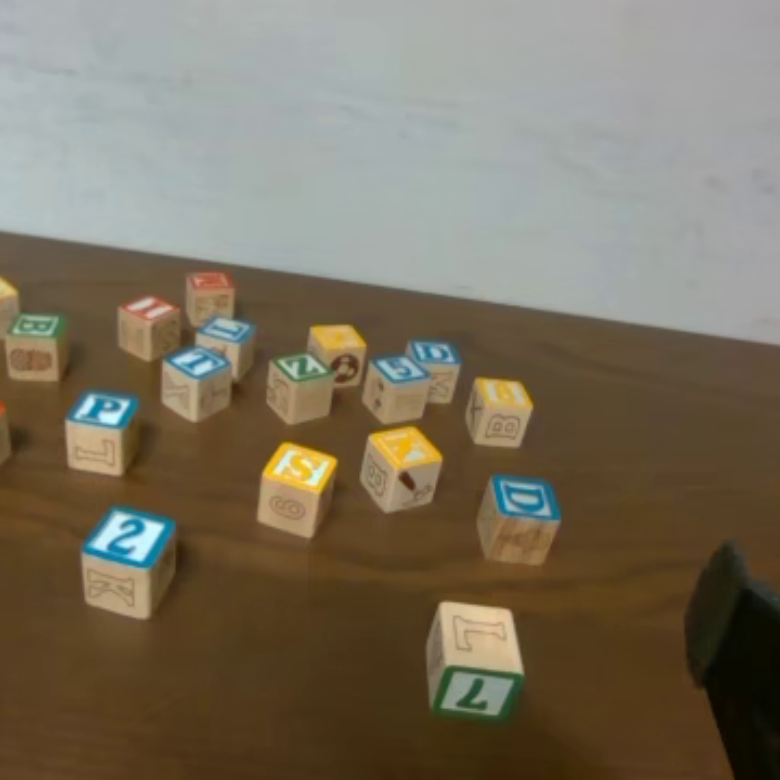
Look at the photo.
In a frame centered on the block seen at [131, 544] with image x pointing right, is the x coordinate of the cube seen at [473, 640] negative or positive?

positive

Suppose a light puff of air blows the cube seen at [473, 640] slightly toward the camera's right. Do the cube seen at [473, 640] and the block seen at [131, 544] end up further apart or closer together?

further apart

